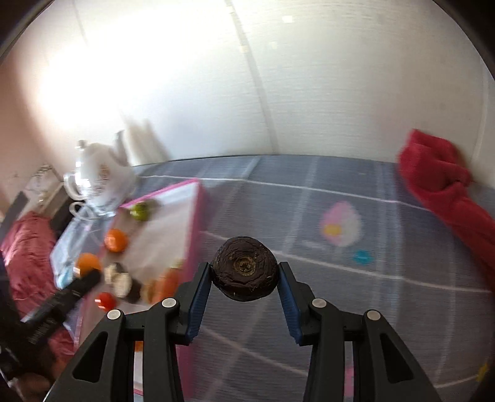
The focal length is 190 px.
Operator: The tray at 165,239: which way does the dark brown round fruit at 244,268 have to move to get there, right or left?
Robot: Left
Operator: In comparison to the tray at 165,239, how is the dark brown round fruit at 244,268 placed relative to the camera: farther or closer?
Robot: Closer
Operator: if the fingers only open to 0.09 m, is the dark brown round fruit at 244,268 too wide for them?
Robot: No
